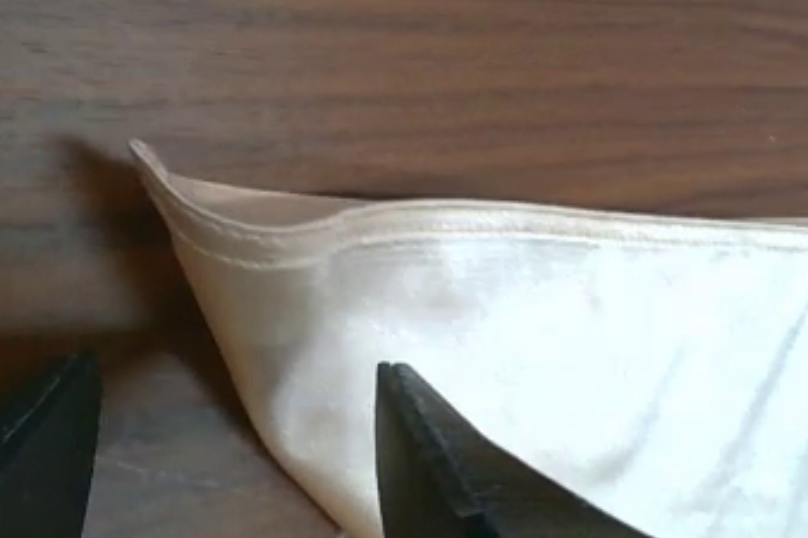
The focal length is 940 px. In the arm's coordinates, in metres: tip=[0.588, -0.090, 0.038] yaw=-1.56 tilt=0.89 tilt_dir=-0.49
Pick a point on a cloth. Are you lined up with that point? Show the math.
Cloth: pixel (787, 398)
Where the gripper would land if lowered vertically: (186, 359)
Gap right in the image ≈ 0.196 m
Gap up in the image ≈ -0.035 m
Image right, in the arm's axes = (cos(yaw), sin(yaw)) = (cos(-1.56), sin(-1.56)) = (0.011, -1.000)
Image up, in the arm's axes = (-sin(yaw), cos(yaw)) = (1.000, 0.011)
Move = gap right × image right + gap up × image up = 0.196 × (0.011, -1.000) + (-0.035) × (1.000, 0.011) = (-0.033, -0.196) m
New position = tip + move = (0.588, -0.090) + (-0.033, -0.196) = (0.555, -0.286) m
Distance to move = √((-0.033)² + (-0.196)²) = 0.199 m
Lined up (within 0.02 m)? 0.199 ≥ 0.02, so no
